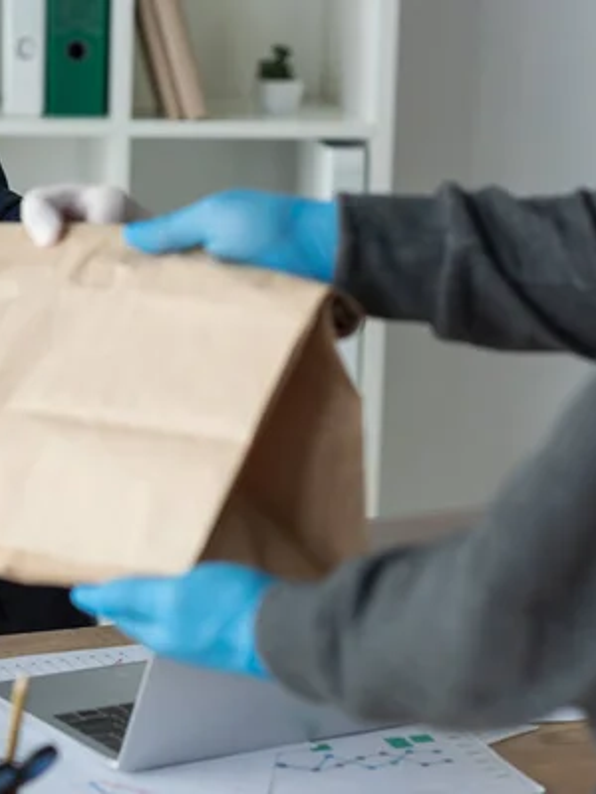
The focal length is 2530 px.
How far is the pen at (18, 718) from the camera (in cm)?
170.2
